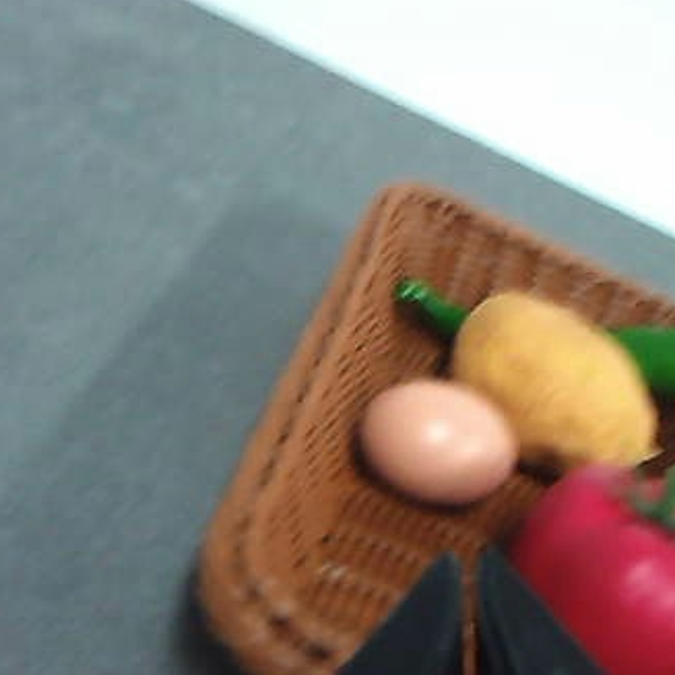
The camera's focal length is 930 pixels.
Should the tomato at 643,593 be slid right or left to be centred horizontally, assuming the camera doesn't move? left
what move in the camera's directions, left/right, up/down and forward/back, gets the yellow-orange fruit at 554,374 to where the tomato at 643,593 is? right 0.7 inches / down 2.4 inches / back 3.8 inches
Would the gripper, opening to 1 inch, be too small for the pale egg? yep
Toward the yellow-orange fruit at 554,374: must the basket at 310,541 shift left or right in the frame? right
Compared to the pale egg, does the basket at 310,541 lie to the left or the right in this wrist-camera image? left
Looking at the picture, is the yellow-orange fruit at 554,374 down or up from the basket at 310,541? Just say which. up
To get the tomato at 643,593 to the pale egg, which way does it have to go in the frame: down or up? up
